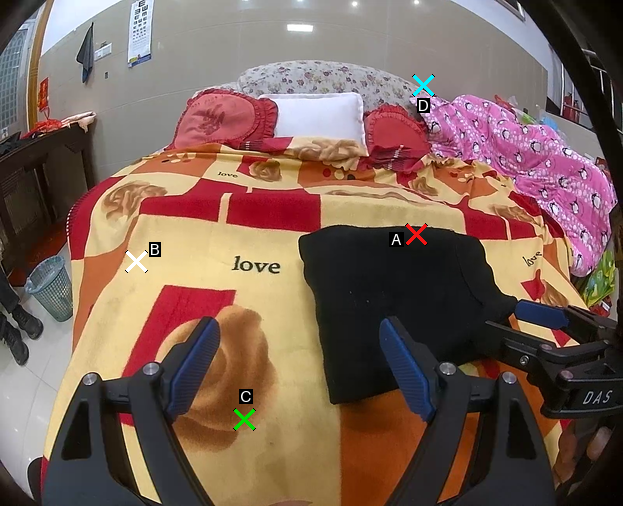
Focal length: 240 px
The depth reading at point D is 910mm.
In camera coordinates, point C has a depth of 133mm.
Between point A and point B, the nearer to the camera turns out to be point A.
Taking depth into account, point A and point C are 213mm apart.
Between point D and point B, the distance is 1412mm.
